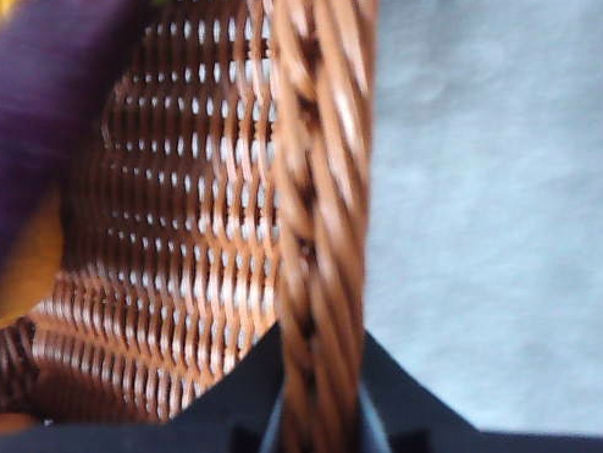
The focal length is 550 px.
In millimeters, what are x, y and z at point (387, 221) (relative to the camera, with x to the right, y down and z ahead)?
(38, -2, 241)

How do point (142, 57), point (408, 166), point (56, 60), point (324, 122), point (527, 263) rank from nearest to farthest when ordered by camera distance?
point (324, 122)
point (56, 60)
point (142, 57)
point (527, 263)
point (408, 166)

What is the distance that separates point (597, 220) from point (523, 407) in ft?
0.260

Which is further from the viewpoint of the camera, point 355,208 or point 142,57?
point 142,57

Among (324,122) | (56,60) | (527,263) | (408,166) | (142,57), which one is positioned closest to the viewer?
(324,122)

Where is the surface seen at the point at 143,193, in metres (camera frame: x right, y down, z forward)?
(-0.055, -0.012, 0.195)

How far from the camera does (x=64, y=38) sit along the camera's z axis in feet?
0.535

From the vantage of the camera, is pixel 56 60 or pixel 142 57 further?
pixel 142 57

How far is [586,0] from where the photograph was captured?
18.7cm

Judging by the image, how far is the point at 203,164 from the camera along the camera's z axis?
0.180 m

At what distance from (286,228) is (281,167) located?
0.033 ft

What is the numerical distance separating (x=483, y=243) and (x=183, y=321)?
11.9 centimetres

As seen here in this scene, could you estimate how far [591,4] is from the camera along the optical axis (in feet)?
0.612

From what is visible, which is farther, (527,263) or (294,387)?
(527,263)

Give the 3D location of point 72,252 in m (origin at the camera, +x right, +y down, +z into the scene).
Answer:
(-0.089, 0.010, 0.219)

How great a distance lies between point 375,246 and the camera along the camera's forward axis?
0.246 meters

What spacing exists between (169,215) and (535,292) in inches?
5.47

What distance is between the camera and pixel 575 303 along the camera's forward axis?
201 millimetres

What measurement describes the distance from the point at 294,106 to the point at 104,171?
136mm

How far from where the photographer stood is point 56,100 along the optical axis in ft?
0.549

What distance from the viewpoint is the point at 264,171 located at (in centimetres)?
16.8

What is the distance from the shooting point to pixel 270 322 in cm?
16.9

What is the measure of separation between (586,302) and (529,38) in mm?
99
